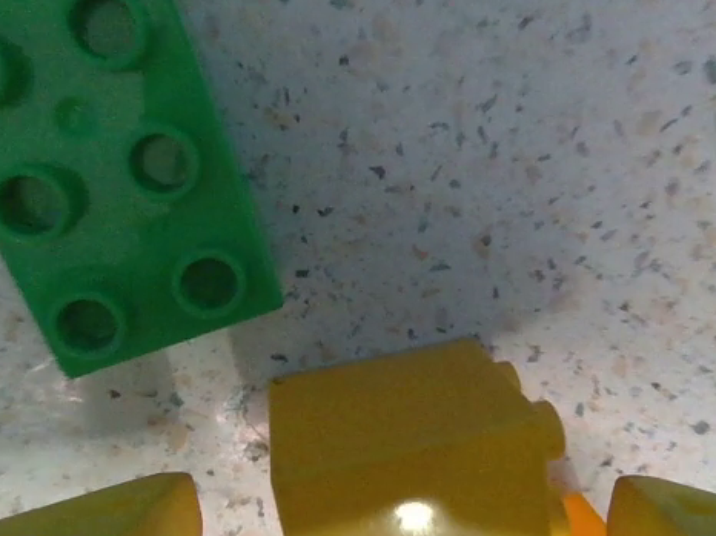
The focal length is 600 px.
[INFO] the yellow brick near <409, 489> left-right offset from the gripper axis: 0.1 centimeters right
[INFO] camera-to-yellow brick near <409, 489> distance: 8.2 centimeters
